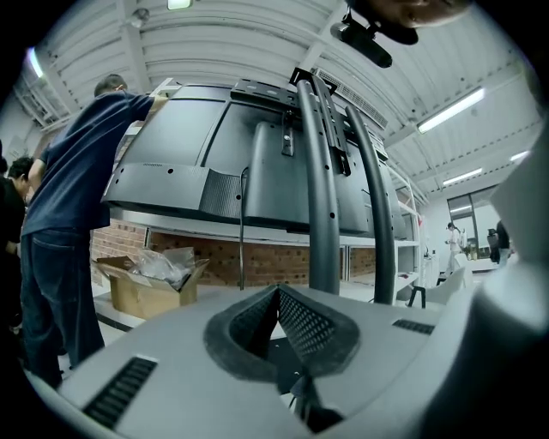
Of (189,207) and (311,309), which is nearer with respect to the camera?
(311,309)

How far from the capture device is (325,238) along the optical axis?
188 millimetres

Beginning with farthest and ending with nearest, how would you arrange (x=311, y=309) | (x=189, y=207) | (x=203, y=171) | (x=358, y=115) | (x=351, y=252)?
(x=351, y=252) → (x=358, y=115) → (x=203, y=171) → (x=189, y=207) → (x=311, y=309)

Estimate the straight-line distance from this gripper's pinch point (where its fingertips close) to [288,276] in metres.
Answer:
1.174

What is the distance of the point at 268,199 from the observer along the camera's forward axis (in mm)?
257

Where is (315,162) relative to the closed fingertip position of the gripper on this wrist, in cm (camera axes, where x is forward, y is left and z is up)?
(10.9, -6.6, 15.8)

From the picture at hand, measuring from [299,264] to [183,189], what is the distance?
47.49 inches

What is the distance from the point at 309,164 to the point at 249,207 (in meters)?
0.141

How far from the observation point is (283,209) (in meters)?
0.260

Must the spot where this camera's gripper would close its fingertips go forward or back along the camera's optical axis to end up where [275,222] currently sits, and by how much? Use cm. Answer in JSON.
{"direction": "forward", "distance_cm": 14.6}

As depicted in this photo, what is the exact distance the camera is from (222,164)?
11.26 inches

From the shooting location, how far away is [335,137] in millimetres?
323

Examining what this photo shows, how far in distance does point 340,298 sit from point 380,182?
1.163 ft

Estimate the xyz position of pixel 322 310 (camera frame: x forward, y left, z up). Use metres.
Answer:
(0.064, -0.027, -0.053)

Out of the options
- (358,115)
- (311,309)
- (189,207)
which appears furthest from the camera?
(358,115)

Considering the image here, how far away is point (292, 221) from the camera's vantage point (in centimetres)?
25.9

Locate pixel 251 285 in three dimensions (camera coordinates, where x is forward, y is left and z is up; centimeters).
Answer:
(104.9, 20.1, -57.7)

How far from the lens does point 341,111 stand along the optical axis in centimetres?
122.0

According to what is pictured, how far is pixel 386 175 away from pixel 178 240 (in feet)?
4.896

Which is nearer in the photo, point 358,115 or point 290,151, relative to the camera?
point 290,151

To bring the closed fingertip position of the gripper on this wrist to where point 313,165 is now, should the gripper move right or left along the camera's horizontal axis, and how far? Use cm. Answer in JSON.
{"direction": "right", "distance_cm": 6.2}

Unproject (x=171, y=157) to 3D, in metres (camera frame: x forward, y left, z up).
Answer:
(0.253, 0.255, 0.156)

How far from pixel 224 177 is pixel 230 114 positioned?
262 millimetres

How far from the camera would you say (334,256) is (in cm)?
17.7

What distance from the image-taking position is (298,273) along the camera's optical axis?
120.5 cm

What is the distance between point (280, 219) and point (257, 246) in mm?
923

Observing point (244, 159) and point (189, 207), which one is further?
point (244, 159)
